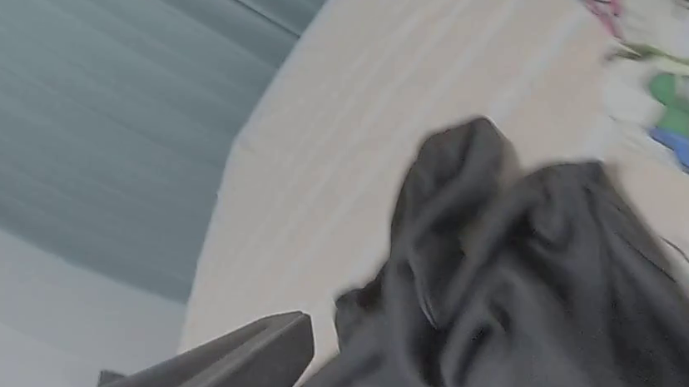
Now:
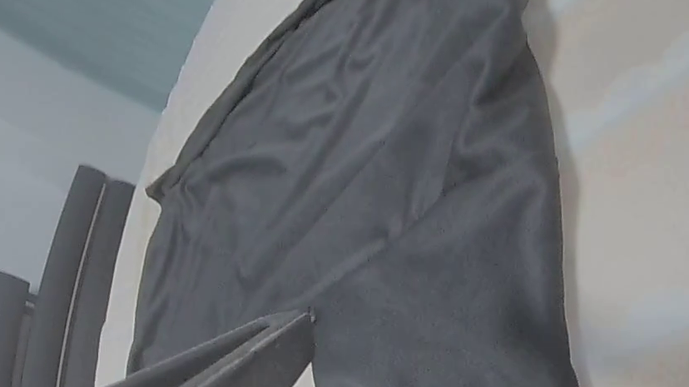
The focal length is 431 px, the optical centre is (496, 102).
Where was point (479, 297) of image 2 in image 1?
out of view
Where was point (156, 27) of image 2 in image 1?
[163, 216]
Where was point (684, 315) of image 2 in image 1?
out of view
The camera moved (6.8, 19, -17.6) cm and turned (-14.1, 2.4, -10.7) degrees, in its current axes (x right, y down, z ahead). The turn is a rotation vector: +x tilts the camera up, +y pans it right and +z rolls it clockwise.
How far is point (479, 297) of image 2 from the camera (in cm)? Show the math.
In image 1: out of view, so can't triangulate
Depth by eye: about 14.9 cm
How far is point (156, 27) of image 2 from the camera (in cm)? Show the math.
In image 1: (163, 216)
Lens distortion: too large to triangulate
Depth by eye: about 175.7 cm
